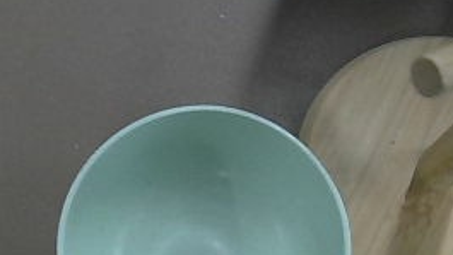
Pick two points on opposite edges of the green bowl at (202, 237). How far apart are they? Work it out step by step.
Real size ≈ 13.4 cm
Edges: (57, 249), (349, 249)
Apparent size = 349 - 57 = 292 px
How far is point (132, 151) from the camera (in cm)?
38.0
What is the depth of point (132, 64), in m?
0.438
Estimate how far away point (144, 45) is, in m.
0.440
